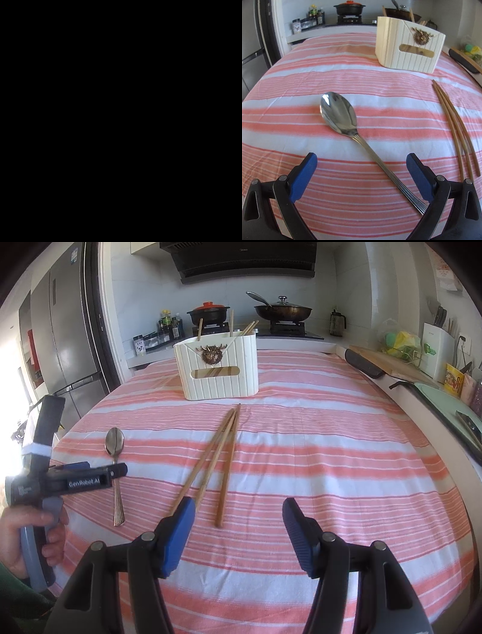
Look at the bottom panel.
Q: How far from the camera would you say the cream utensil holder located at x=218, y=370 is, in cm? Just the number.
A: 33
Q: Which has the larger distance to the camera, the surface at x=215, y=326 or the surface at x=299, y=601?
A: surface at x=215, y=326
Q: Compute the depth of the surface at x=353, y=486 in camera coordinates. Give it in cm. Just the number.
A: 18
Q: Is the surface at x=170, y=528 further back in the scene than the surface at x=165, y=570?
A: Yes
